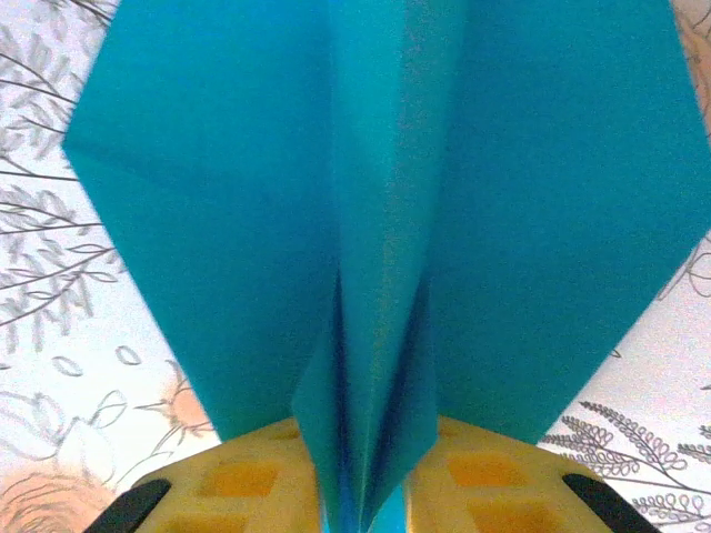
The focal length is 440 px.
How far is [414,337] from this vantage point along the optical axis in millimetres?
92

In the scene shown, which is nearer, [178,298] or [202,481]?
[202,481]

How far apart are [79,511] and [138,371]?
4.1cm

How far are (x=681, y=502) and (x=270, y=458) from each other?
101 millimetres

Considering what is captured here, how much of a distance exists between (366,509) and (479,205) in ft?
0.221

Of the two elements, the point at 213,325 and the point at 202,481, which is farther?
the point at 213,325

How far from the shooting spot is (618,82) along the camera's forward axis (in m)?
0.093

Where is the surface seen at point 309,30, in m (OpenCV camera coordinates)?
(-0.011, -0.052, 0.095)

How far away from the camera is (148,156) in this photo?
10.0cm

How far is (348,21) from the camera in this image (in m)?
0.091

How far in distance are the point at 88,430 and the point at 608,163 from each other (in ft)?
0.455

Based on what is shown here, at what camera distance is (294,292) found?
101mm

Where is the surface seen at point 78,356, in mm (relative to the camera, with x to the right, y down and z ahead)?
(-68, 22, 105)

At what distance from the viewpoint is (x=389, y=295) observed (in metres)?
0.088

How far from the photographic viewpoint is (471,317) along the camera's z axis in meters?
0.100

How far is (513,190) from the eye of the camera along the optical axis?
0.320ft
